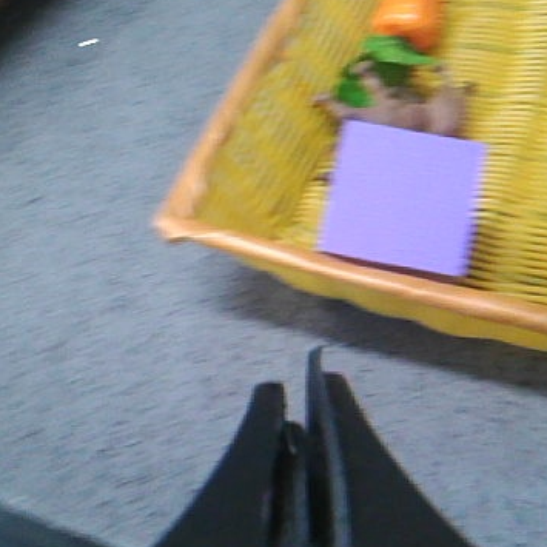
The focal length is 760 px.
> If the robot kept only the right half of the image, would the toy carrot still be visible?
yes
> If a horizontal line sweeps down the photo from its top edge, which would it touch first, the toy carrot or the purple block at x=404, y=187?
the toy carrot
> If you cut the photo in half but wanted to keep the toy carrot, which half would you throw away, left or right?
left
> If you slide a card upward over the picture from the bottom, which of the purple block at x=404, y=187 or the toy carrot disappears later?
the toy carrot
